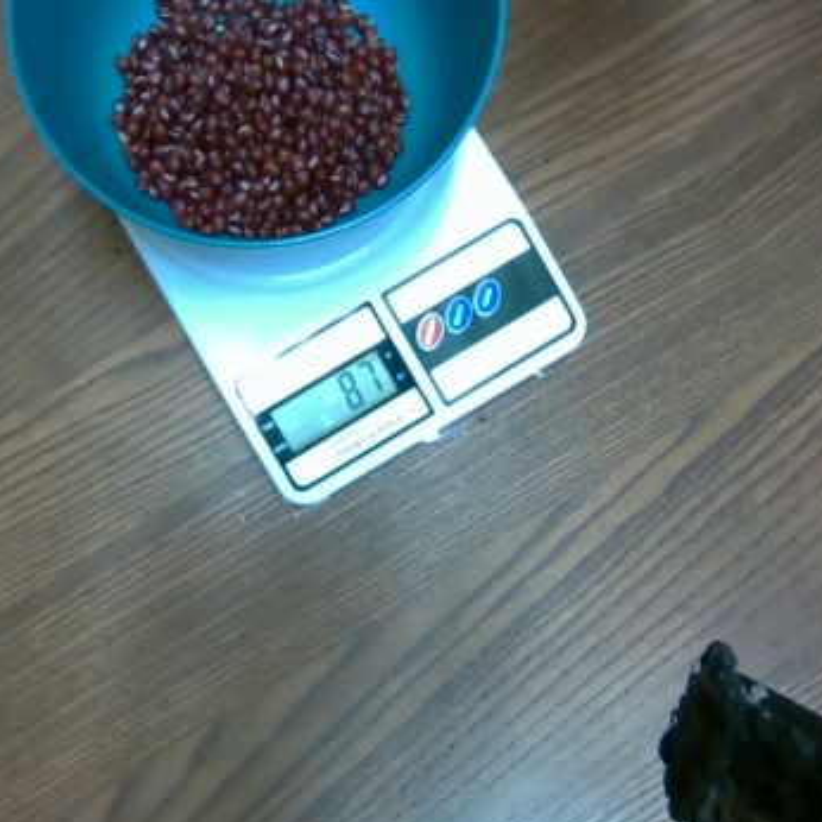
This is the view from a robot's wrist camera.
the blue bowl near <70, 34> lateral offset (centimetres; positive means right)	-9.5
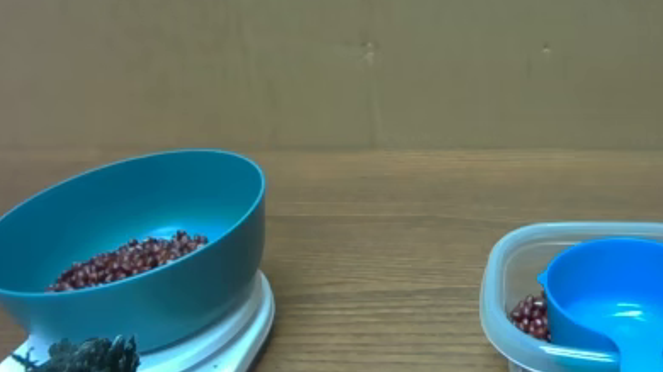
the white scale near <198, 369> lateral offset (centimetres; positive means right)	-12.3
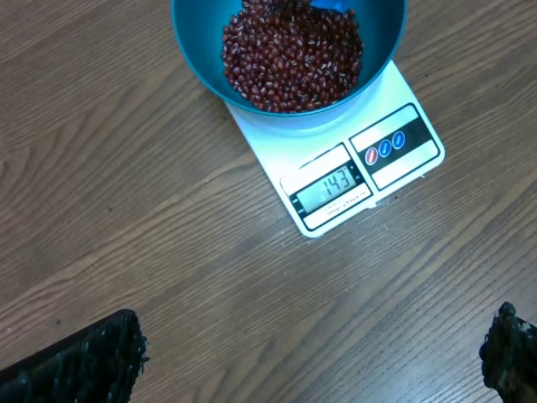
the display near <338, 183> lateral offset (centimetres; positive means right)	+1.6
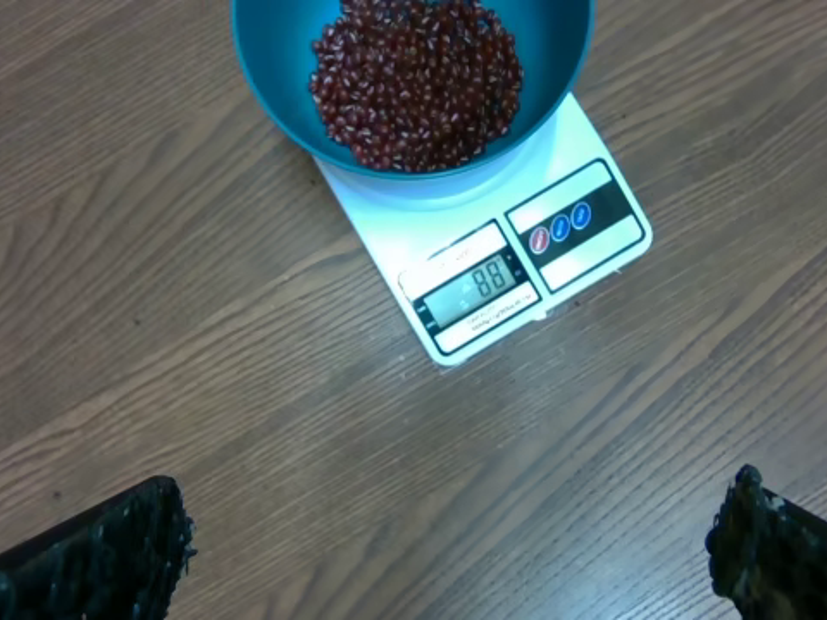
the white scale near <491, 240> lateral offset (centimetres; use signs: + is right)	+1.8
